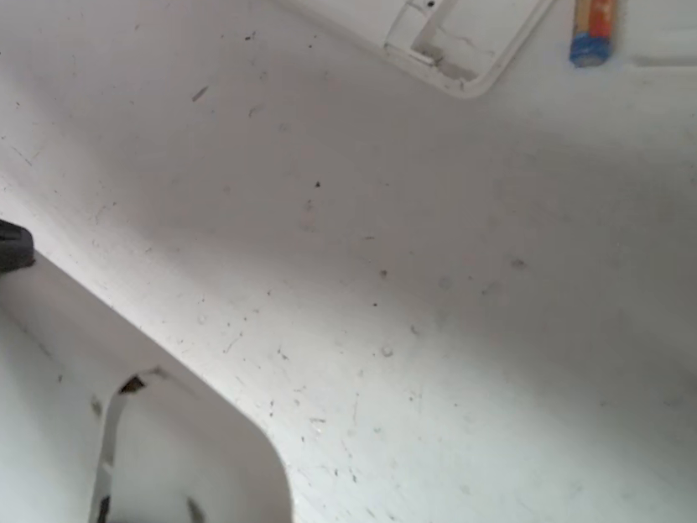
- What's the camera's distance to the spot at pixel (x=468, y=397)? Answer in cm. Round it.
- 20cm.
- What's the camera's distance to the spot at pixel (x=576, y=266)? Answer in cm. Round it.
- 20cm.
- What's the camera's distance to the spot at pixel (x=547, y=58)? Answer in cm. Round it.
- 20cm.
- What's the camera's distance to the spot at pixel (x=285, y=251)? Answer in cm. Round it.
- 22cm.
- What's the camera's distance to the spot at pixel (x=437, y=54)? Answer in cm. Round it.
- 20cm.
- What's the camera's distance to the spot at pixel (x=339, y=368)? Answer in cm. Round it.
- 21cm.
